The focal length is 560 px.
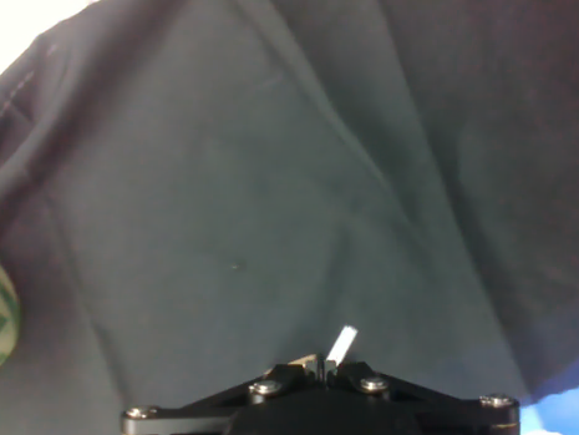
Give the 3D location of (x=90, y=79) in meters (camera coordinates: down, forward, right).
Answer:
(-0.085, 0.358, -0.122)

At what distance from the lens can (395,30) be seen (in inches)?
13.47

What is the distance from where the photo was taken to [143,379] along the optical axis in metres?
0.34

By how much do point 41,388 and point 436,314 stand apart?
0.789 feet

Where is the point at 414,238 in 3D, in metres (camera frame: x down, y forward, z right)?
(0.013, 0.329, 0.074)

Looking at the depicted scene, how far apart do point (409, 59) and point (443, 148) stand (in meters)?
0.06

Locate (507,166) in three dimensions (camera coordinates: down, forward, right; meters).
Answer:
(-0.030, 0.325, 0.129)

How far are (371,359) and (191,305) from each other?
0.369 ft

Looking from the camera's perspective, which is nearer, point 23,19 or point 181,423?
point 181,423

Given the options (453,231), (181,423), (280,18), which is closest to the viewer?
(181,423)

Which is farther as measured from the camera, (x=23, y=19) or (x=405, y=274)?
(x=23, y=19)

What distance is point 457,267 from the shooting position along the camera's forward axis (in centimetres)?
32.4

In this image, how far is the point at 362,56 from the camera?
0.34 metres

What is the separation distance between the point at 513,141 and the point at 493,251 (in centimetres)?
6.6

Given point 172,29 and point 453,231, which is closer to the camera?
point 453,231

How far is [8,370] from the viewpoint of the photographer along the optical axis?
357 mm

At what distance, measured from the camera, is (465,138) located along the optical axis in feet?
1.08

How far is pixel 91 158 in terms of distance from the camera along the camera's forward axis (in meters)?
0.36

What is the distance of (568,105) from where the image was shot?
0.32 metres

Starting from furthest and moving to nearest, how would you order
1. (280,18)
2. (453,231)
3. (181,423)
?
(280,18)
(453,231)
(181,423)

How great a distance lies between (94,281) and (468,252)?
0.23 meters

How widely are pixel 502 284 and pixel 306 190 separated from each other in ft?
0.42

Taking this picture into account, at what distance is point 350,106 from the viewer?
13.45 inches
